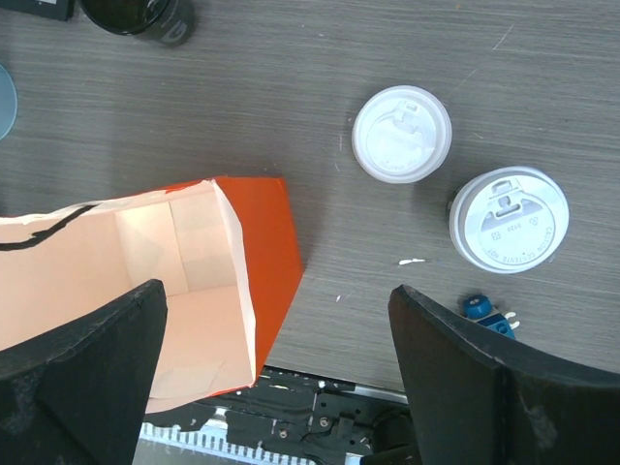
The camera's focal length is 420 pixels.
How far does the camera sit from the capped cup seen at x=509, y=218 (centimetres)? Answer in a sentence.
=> I'd say 34.9 cm.
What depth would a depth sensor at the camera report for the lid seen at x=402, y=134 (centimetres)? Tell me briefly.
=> 41.7 cm.
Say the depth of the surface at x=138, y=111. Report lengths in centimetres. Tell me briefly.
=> Depth: 46.3 cm.
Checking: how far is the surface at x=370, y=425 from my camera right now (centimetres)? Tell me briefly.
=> Close to 48.3 cm.
